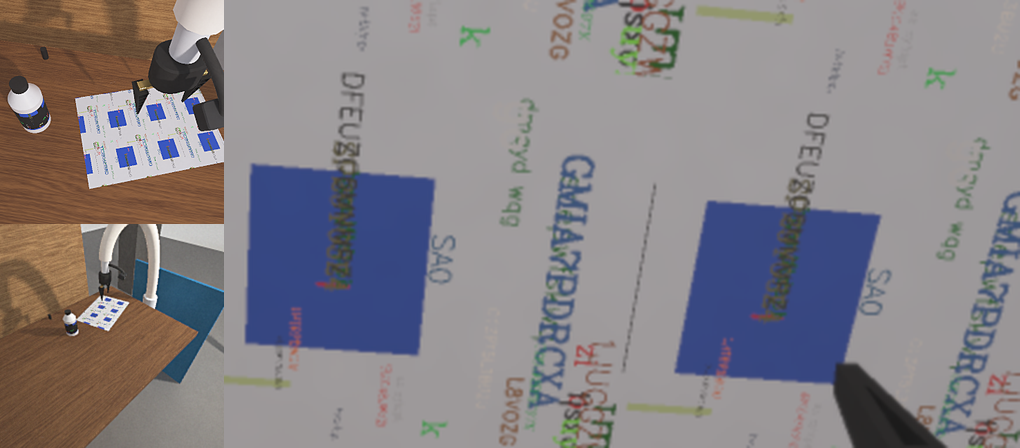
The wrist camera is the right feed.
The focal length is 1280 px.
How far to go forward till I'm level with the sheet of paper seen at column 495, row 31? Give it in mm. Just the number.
98
